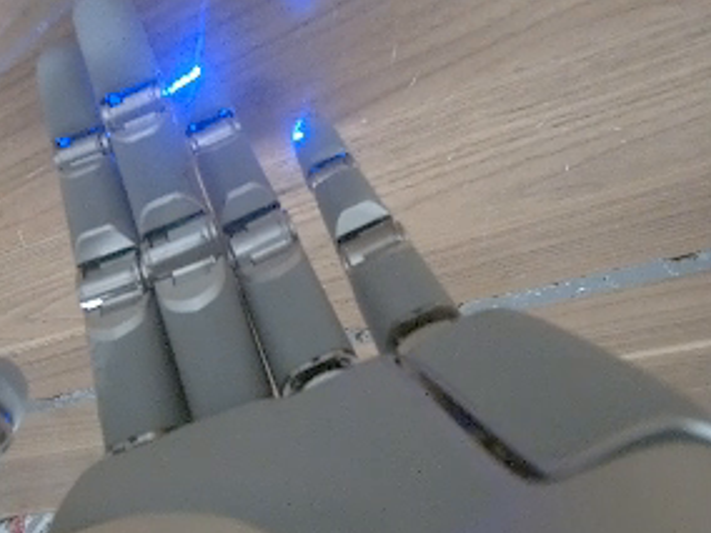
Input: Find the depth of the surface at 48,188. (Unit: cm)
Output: 24.0 centimetres
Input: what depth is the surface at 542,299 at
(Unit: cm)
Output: 36.1 centimetres
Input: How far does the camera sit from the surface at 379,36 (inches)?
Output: 8.3 inches
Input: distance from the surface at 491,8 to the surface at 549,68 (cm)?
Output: 3.7 centimetres
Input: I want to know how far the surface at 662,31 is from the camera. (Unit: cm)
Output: 23.0 centimetres
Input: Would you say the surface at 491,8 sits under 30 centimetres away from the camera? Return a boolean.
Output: True
